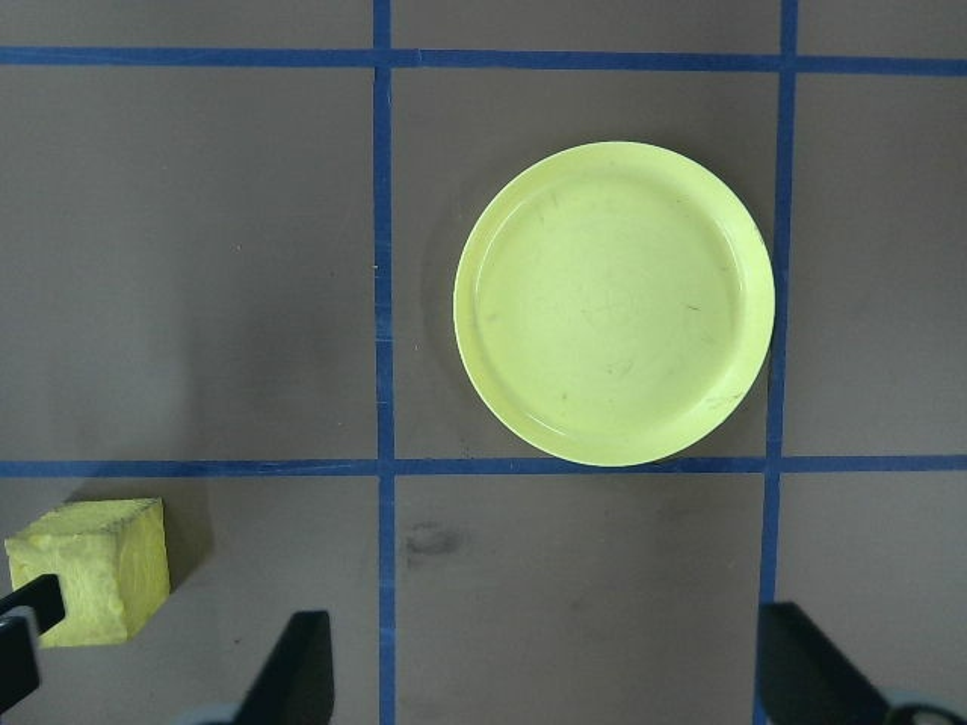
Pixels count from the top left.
How wide must the gripper open to fit around the yellow plate? Answer in a sentence.
The width of the yellow plate is 186 millimetres.
